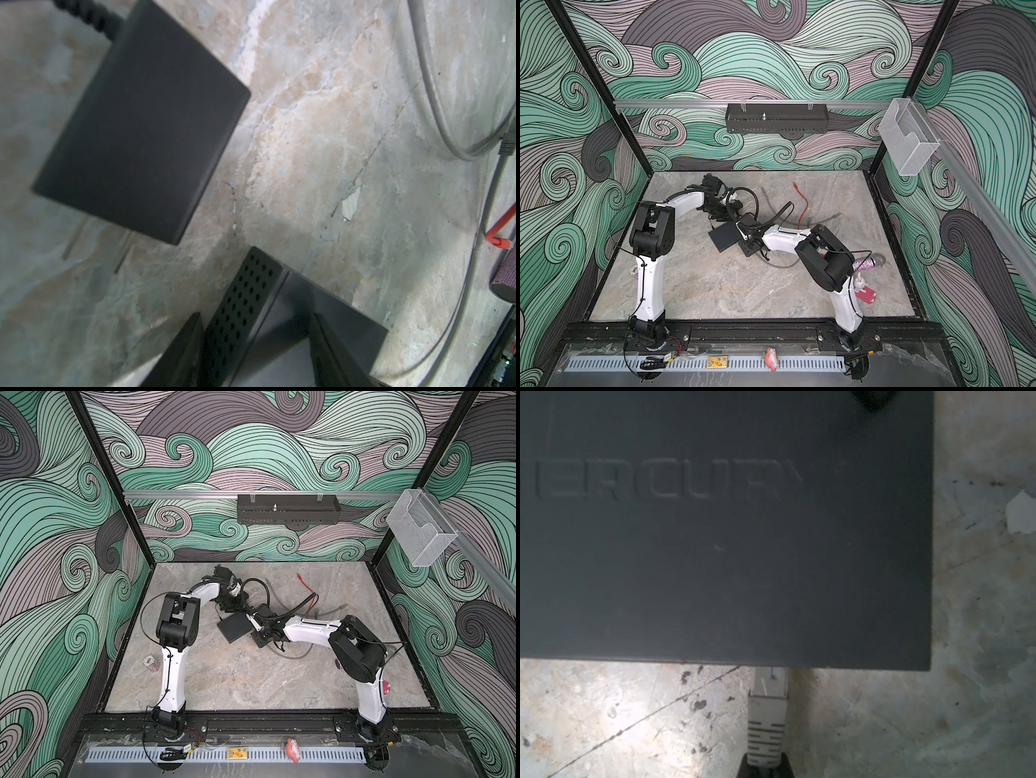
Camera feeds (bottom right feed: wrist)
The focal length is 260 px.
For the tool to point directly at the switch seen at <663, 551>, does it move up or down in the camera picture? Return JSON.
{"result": "up"}
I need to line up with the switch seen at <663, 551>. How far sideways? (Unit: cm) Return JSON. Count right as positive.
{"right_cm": -2.9}
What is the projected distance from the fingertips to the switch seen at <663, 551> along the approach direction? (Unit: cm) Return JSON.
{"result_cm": 1.9}
